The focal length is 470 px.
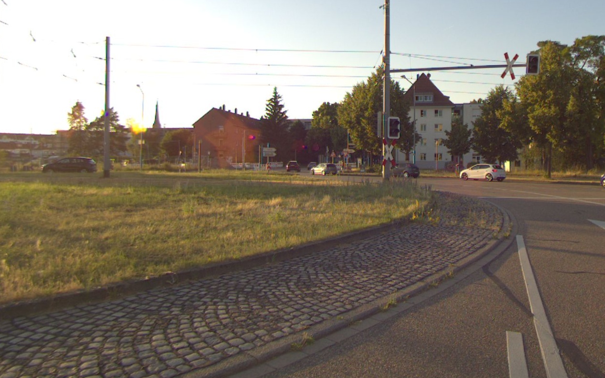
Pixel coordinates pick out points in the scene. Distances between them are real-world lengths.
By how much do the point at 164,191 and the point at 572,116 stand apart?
3474cm

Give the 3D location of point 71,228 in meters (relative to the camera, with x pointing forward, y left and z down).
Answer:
(7.75, 3.45, 0.55)

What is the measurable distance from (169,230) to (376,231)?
337 centimetres

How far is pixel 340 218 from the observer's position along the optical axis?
901 centimetres

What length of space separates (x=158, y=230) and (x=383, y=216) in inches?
159

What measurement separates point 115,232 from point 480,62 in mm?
19551

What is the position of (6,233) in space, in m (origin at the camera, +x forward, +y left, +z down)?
(7.29, 4.11, 0.58)

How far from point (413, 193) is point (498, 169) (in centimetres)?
2675

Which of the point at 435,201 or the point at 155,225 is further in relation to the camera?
the point at 435,201

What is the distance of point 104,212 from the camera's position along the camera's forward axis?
9.66 meters

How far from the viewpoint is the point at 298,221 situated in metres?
8.64

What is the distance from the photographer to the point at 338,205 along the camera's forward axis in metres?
10.9

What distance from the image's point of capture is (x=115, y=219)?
887cm

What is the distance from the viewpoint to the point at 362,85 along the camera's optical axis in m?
53.1

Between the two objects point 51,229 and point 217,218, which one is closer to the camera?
point 51,229

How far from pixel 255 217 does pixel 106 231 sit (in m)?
2.63

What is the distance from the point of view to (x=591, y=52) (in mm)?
40403

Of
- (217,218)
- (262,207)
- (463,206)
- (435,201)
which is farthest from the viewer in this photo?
(435,201)

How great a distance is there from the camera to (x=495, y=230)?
8.46 metres

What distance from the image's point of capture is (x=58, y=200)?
458 inches

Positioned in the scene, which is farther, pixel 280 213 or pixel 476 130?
pixel 476 130

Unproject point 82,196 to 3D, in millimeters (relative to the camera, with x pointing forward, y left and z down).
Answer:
(12020, 5149, 139)

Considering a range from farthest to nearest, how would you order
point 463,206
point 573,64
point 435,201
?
1. point 573,64
2. point 435,201
3. point 463,206
